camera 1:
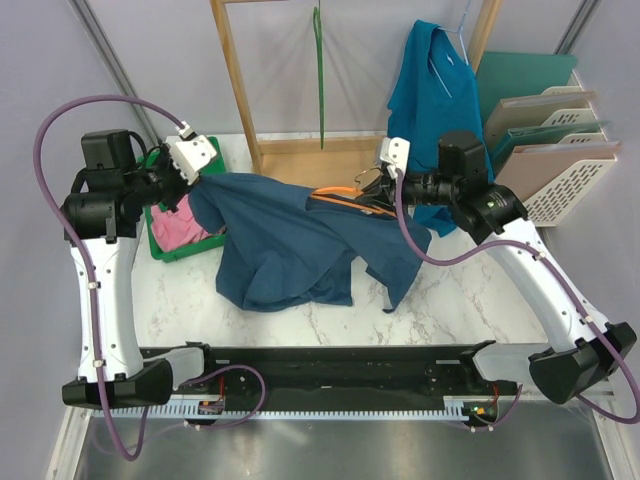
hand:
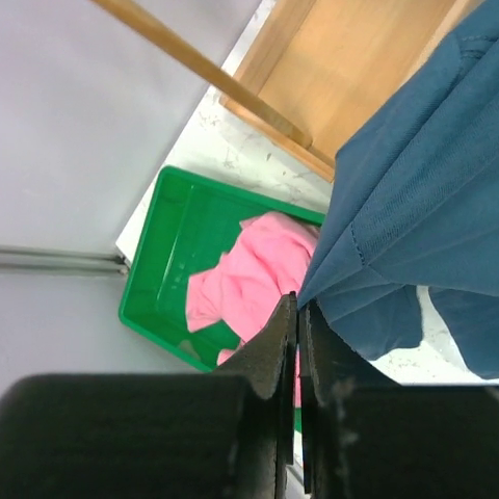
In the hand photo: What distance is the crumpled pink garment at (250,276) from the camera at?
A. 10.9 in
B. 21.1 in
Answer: B
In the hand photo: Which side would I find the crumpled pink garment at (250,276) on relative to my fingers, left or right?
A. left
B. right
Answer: A
